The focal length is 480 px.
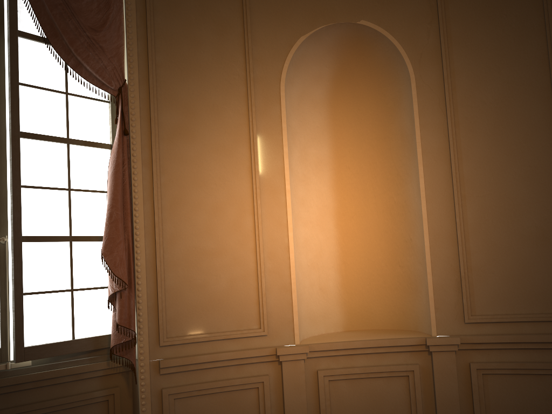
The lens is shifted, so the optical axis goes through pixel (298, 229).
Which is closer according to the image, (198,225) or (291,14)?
(198,225)

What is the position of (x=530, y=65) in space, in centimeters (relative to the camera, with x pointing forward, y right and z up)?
(317, 154, 109)

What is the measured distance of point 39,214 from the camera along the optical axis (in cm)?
287

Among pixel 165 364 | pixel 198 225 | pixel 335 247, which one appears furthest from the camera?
pixel 335 247

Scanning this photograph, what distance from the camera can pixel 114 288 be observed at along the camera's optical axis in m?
2.90

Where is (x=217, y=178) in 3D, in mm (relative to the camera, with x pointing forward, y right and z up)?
(3233, -545, 344)

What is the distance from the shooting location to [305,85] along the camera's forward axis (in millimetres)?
3724

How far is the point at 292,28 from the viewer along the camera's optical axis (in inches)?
135

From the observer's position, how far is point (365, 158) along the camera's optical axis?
3.80 meters

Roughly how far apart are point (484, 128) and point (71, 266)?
2839 mm

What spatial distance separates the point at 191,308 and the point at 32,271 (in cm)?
95

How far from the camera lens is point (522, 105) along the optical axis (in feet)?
10.4

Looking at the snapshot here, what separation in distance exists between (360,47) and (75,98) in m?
2.07

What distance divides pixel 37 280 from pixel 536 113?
330 centimetres

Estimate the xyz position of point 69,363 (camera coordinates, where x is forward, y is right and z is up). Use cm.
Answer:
(295, -141, -83)

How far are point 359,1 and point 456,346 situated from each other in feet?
8.22

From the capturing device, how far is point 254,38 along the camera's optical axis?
11.1 feet

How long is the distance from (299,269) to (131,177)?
132 cm

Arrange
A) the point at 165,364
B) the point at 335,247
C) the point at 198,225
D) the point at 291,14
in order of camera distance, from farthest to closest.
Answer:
the point at 335,247 → the point at 291,14 → the point at 198,225 → the point at 165,364

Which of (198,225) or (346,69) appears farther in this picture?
(346,69)

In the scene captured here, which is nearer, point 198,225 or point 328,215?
point 198,225

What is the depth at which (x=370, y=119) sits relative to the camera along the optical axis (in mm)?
3788

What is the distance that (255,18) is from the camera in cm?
339
